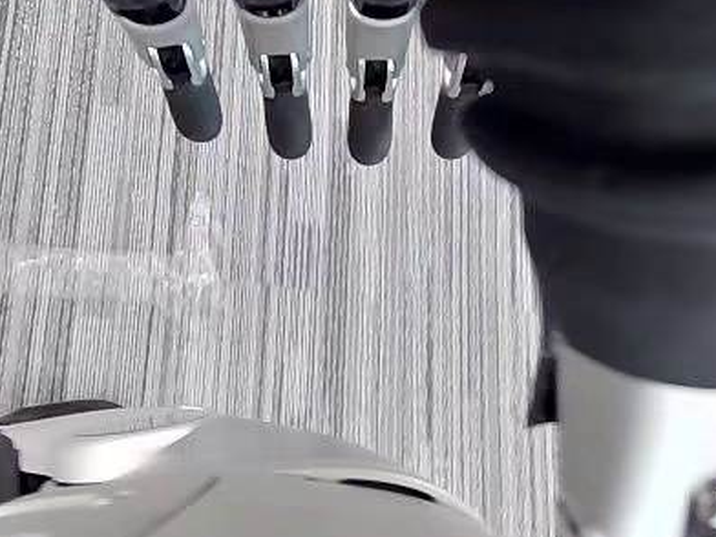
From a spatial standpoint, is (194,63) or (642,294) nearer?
(642,294)

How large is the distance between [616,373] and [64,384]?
533mm

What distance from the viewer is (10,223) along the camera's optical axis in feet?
1.666

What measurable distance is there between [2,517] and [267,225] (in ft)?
1.476

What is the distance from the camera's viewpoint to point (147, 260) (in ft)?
1.814

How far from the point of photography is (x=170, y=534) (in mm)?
151

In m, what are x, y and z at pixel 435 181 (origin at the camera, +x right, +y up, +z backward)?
(0.101, 0.114, -0.720)

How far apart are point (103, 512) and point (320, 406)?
454mm

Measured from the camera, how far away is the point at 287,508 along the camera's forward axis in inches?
6.51

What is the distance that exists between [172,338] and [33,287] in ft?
0.438

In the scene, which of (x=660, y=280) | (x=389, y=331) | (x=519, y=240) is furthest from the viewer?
(x=519, y=240)

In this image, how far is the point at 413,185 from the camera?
2.308 feet

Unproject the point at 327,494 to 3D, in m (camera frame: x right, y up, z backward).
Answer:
(-0.010, -0.073, -0.181)

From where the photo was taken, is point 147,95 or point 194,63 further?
point 147,95

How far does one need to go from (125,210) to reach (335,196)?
232 millimetres

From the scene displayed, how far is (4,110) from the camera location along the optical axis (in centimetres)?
51.8

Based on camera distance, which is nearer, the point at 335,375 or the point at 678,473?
the point at 678,473

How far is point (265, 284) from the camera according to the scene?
0.601 metres

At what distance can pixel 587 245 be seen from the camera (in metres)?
0.073

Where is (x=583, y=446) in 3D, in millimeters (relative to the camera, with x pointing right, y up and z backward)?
(40, -32, -101)

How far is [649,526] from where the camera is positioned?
103mm

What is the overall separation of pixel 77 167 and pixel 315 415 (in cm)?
35.2

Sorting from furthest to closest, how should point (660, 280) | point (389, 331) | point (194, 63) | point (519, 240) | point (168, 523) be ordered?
point (519, 240), point (389, 331), point (168, 523), point (194, 63), point (660, 280)
